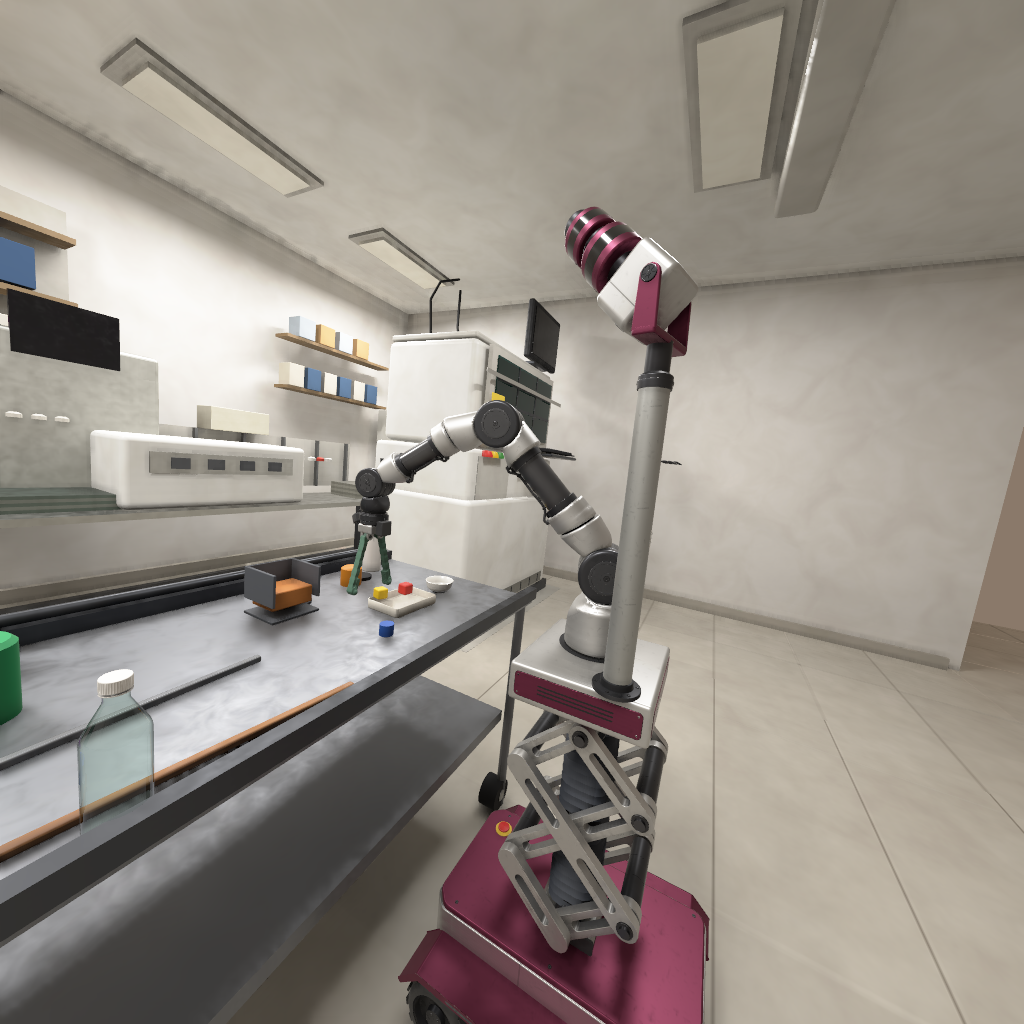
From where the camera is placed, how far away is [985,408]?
10.324 feet

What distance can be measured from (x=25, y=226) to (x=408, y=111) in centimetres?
244.0

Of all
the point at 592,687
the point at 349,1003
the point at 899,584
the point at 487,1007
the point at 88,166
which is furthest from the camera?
the point at 899,584

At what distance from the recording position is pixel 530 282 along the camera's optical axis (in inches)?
169.68

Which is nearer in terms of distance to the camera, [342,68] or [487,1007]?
[487,1007]

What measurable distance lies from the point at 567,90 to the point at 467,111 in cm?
58.5

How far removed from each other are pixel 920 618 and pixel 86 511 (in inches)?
240.21

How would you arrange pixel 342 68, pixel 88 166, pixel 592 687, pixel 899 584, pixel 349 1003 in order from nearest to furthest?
pixel 592 687
pixel 349 1003
pixel 342 68
pixel 88 166
pixel 899 584

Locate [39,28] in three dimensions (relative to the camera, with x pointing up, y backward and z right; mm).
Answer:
(2502, -2039, -2445)

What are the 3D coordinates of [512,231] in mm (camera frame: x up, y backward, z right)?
(2414, -3392, 4)

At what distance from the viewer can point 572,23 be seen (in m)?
1.76

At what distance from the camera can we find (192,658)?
0.85 metres

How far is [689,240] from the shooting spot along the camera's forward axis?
3.25 m

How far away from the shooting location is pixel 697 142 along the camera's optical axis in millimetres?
2270

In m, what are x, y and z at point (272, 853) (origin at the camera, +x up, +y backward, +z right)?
(-0.783, -0.903, -0.549)

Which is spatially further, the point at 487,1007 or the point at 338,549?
the point at 338,549

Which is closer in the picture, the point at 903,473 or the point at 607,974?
the point at 607,974

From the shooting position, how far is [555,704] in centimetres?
75.8

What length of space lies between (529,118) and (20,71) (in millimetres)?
3000

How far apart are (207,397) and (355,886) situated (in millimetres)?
4067

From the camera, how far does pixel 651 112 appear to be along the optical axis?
7.042 ft

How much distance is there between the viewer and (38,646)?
83.9 cm

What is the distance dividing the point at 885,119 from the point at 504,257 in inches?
107.52
